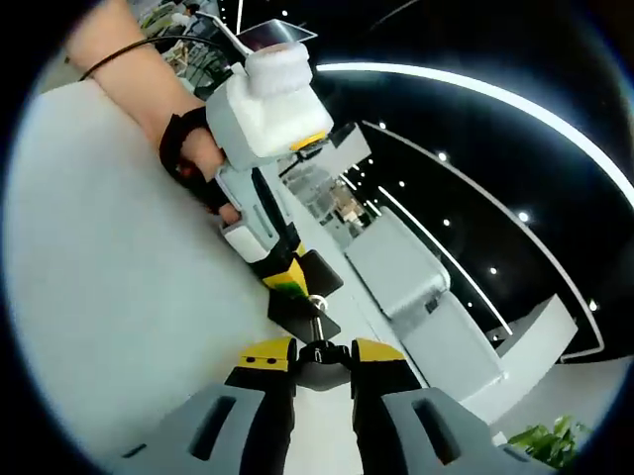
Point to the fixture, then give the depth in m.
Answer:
[307, 315], 0.146 m

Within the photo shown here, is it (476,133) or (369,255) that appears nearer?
(369,255)

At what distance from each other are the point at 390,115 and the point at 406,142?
0.647 metres

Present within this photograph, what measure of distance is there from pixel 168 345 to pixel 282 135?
4.72 inches

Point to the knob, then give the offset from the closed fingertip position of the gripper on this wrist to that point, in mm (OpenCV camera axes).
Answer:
(318, 352), offset (-16, 4, -31)

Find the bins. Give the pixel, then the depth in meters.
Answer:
(416, 297), 0.693 meters

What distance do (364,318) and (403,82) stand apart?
11.834 ft

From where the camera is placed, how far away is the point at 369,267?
32.41 inches

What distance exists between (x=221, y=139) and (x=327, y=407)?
0.194 metres

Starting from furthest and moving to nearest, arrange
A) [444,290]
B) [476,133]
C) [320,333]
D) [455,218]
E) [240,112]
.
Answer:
1. [455,218]
2. [476,133]
3. [444,290]
4. [320,333]
5. [240,112]

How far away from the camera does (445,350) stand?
1.732 feet

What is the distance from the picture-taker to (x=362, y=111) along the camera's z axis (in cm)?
410.7

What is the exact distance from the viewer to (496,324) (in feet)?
12.276

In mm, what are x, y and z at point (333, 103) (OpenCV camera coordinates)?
(60, -1254, 1646)

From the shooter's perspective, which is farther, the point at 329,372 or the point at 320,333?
the point at 320,333

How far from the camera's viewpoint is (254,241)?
0.131 meters

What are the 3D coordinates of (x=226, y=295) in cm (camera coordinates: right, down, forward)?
(-6.6, 3.7, 12.2)

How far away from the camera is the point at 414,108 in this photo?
2.791 meters

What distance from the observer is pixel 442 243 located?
476.9 cm

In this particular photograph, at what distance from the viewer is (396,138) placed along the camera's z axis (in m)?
3.742
